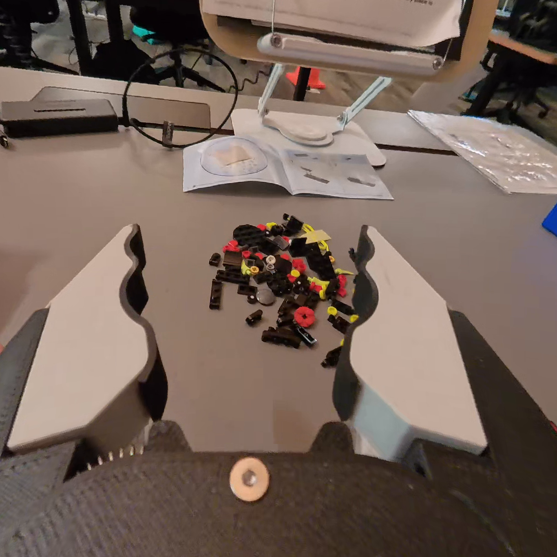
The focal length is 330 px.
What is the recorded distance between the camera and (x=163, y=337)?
0.763 ft

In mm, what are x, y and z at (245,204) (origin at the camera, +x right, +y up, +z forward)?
(-38, 84, 359)

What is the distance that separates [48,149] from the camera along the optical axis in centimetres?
35.7

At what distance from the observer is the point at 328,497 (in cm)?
5.1

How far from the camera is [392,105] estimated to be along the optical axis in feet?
9.764

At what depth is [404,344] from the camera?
0.081m

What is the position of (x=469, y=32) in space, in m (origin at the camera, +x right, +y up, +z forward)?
(0.220, 0.287, 0.379)

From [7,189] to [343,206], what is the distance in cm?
35.8

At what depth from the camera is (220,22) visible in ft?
1.018

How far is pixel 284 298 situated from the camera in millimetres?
280

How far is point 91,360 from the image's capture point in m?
0.072

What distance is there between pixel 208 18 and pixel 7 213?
272 millimetres

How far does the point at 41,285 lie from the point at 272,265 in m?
0.185

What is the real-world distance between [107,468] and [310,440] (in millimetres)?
177

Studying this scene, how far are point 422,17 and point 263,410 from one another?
1.411 ft

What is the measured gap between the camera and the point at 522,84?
2.173 m

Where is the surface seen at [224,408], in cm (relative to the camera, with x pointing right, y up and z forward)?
(-3.5, -8.0, 21.0)

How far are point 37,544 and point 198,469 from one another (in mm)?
22
